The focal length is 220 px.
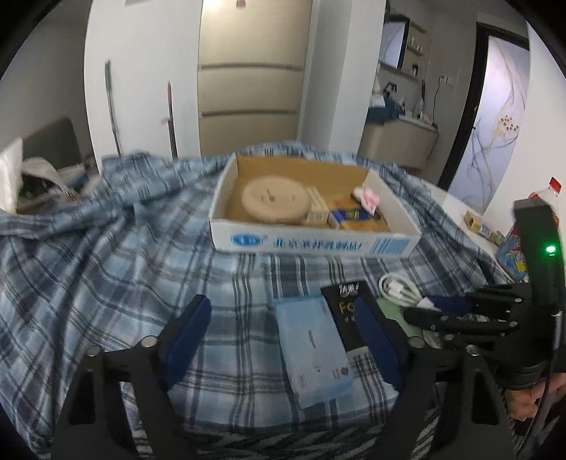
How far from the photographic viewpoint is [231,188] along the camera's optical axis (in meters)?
0.313

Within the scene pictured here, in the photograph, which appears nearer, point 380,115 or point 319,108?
point 380,115

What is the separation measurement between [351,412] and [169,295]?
7.25 inches

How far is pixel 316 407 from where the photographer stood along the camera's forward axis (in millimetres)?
119

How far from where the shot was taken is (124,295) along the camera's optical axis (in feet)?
0.550

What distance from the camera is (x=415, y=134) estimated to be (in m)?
1.302

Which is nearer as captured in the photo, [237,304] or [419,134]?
[237,304]

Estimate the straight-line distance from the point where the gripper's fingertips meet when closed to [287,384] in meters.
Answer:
0.073

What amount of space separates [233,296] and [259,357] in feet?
0.201

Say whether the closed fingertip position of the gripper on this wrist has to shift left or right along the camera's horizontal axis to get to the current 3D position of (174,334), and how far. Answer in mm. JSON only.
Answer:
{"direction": "left", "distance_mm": 43}

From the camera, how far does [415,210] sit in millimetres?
318

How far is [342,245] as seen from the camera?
22.3cm

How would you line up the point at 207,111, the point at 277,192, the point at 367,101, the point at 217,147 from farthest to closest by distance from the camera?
1. the point at 367,101
2. the point at 217,147
3. the point at 207,111
4. the point at 277,192

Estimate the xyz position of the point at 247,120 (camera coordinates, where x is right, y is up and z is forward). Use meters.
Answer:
(-0.178, 0.588, 0.961)

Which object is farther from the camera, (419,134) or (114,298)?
(419,134)

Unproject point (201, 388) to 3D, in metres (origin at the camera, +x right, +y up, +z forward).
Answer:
(-0.058, -0.105, 0.119)

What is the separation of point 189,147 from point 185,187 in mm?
1346

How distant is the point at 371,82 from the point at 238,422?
152.7cm

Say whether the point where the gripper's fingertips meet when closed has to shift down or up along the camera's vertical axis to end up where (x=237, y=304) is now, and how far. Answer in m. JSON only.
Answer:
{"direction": "down", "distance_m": 0.023}

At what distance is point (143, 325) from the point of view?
136mm

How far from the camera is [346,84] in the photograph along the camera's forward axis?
3.287 feet

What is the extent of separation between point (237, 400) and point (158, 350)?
0.309 ft

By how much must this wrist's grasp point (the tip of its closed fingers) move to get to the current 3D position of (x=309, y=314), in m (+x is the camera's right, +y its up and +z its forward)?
(0.020, -0.022, 0.027)

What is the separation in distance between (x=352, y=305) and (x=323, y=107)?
4.671ft

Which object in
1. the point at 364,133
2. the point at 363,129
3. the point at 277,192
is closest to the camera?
the point at 277,192

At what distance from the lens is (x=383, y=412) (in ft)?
0.375

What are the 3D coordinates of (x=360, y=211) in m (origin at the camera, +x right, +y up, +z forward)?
(0.104, 0.037, 0.280)
